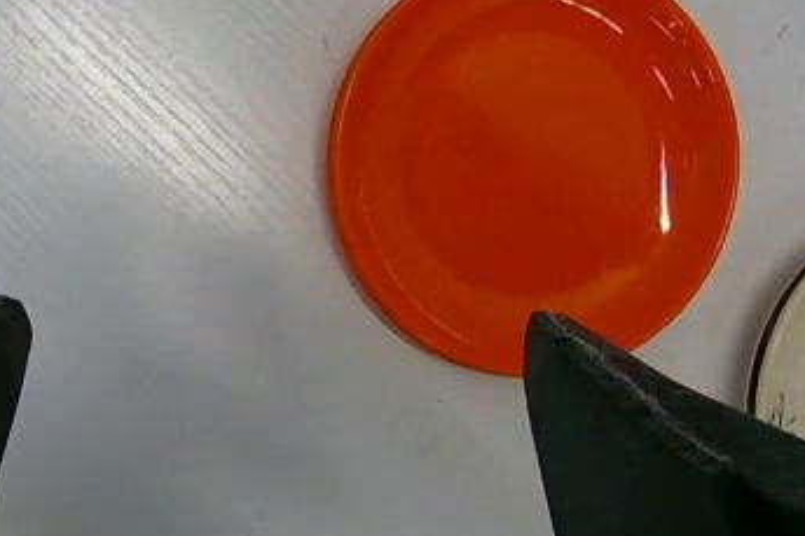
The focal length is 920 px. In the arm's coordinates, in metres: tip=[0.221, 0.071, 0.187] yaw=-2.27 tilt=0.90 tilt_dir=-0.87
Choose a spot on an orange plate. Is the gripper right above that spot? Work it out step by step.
Orange plate: at (532, 146)
Spot straight below the gripper: (186, 273)
Offset right in the picture ~ 0.125 m
Offset up in the picture ~ 0.046 m
Picture right, in the arm's axes = (cos(yaw), sin(yaw)) = (cos(-2.27), sin(-2.27)) = (-0.644, -0.765)
Picture up, in the arm's axes = (-sin(yaw), cos(yaw)) = (0.765, -0.644)
Move = offset right * picture right + offset up * picture up = 0.125 * (-0.644, -0.765) + 0.046 * (0.765, -0.644) = (-0.045, -0.125) m
New position = tip + move = (0.221, 0.071) + (-0.045, -0.125) = (0.176, -0.054) m
Length of the move = sqrt((-0.045)**2 + (-0.125)**2) = 0.133 m
Lined up (within 0.02 m)? 0.133 >= 0.02, so no
